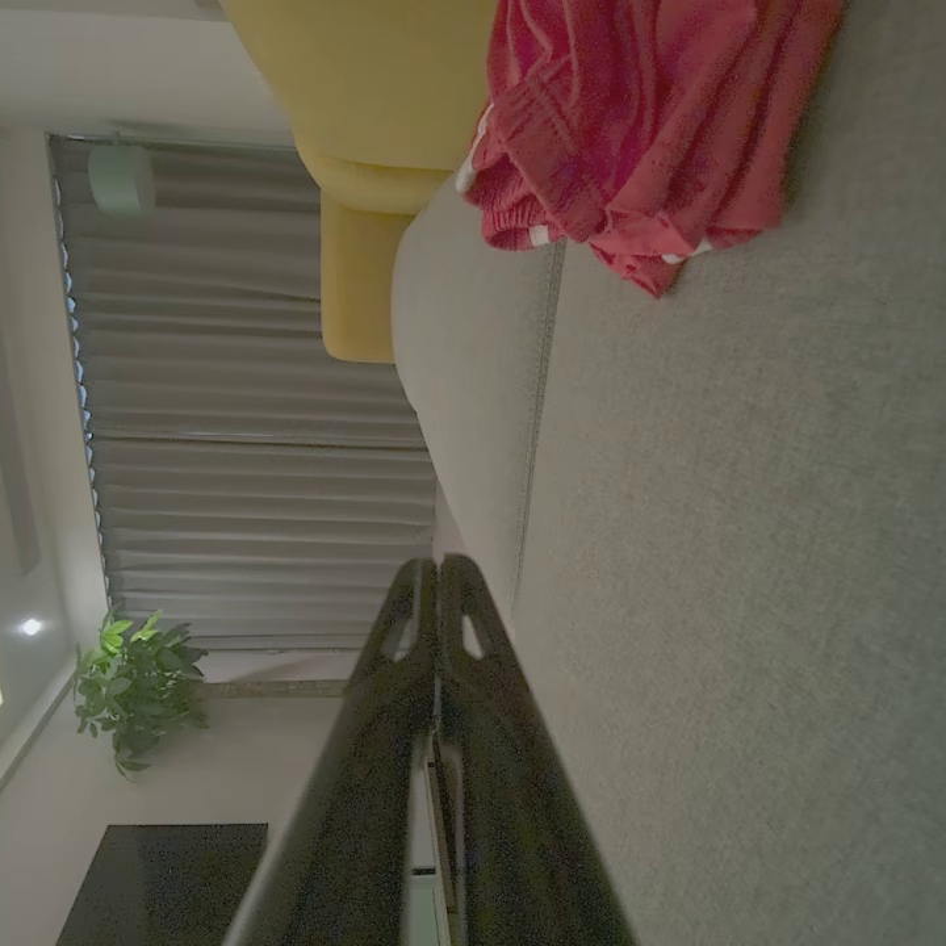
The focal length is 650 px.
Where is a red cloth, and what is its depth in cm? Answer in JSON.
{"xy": [649, 90], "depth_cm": 17.9}
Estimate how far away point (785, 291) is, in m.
0.171
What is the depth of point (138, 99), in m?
2.357
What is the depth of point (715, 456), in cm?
19.9
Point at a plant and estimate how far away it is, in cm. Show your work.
Position in the image: (135, 672)
Opposite edges: (74, 694), (196, 694)
Apparent size = 196 - 74 = 122 px
Actual size ~ 61.5 cm
Depth = focal length * actual size / apparent size = 650 * 61.5 / 122 = 327.7 cm
